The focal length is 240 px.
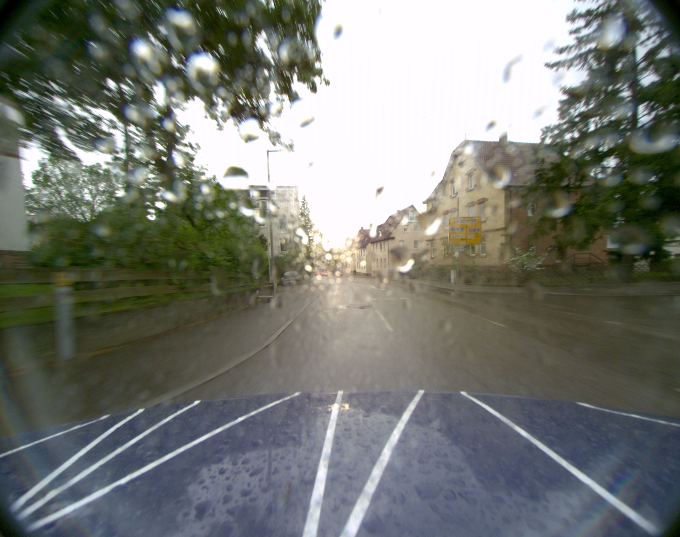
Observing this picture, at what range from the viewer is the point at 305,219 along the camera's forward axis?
3437 centimetres

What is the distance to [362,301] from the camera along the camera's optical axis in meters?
11.4

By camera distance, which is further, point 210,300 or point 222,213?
point 222,213

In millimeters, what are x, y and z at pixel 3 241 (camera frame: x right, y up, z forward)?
(-14812, 1314, 10465)

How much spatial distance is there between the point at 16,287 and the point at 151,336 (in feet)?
6.83

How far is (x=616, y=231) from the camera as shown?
34.5 ft

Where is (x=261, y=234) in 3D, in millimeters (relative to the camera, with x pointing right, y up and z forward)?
(-10603, 4859, 31772)

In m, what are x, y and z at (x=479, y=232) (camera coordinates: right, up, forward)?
(10.32, 2.90, 17.79)

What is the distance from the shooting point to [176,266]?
6425 millimetres

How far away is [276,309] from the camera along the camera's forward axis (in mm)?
9870

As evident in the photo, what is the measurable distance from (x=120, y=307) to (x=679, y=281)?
21720mm

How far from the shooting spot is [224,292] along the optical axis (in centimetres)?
898

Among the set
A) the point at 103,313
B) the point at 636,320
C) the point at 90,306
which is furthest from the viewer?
the point at 636,320

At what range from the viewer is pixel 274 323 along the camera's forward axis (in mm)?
7501

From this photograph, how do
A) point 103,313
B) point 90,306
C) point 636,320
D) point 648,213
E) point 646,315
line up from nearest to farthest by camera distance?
point 90,306, point 103,313, point 636,320, point 646,315, point 648,213

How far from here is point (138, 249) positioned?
6119 millimetres

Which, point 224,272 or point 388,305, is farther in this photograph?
point 388,305

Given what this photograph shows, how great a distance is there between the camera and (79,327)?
3953mm

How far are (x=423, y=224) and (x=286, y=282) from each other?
2870 cm

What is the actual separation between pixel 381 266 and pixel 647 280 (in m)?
34.6

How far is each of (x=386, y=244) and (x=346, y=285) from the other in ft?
75.2

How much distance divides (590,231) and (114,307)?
59.0 ft

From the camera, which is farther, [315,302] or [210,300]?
[315,302]
